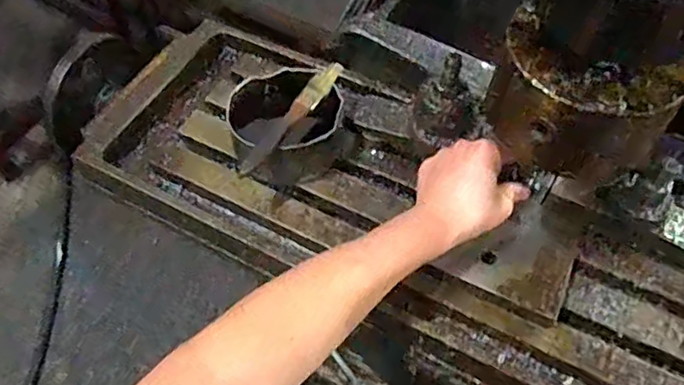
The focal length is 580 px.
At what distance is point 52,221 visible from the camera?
60.41 inches

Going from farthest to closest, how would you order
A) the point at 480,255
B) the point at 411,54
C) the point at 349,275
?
1. the point at 411,54
2. the point at 480,255
3. the point at 349,275

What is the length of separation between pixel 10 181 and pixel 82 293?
0.454 metres

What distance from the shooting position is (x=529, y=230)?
531 mm

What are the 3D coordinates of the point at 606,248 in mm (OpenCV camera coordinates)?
(232, 47, 531)

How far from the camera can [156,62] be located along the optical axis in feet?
2.188

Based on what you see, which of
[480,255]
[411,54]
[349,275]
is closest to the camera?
[349,275]

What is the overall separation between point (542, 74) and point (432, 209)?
131 millimetres

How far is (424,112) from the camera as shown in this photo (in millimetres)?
521

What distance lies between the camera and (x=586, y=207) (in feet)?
1.715

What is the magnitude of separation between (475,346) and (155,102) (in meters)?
0.408

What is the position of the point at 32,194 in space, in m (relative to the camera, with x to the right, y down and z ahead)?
(-0.857, 0.004, 1.572)

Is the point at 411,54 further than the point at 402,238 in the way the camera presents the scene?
Yes

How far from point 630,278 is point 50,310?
134.6 cm

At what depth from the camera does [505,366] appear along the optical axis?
48.9 centimetres

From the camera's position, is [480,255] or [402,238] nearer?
[402,238]

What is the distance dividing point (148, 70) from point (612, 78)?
48.8 centimetres

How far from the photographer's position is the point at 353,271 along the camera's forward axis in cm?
39.9

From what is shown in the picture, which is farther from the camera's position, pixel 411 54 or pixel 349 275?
pixel 411 54

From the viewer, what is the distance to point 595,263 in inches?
20.76

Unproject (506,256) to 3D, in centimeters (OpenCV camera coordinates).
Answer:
(14.0, 5.4, 51.5)

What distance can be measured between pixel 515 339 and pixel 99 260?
125.4cm

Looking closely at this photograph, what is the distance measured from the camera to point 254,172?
0.513 meters
